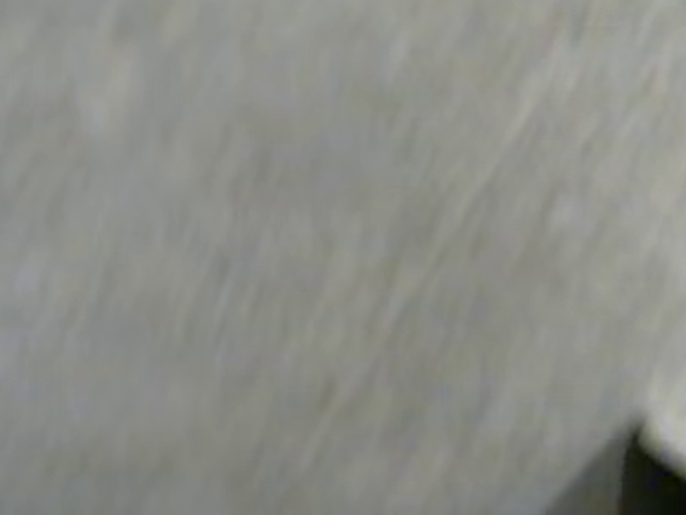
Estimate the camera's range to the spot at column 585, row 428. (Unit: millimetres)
1117
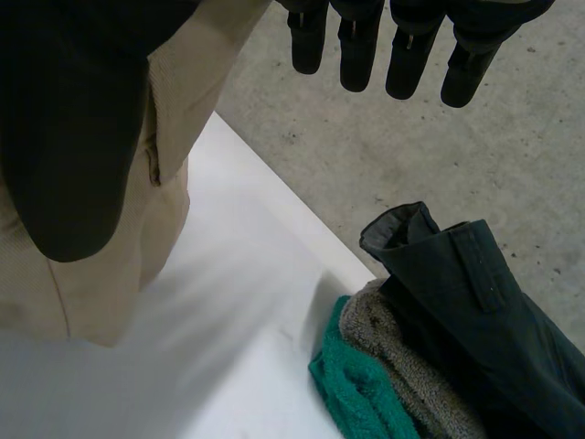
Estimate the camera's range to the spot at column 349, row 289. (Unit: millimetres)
543
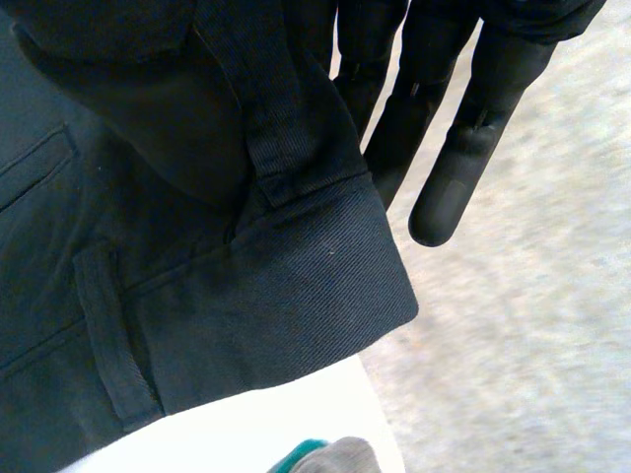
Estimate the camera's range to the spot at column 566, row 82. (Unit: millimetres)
589
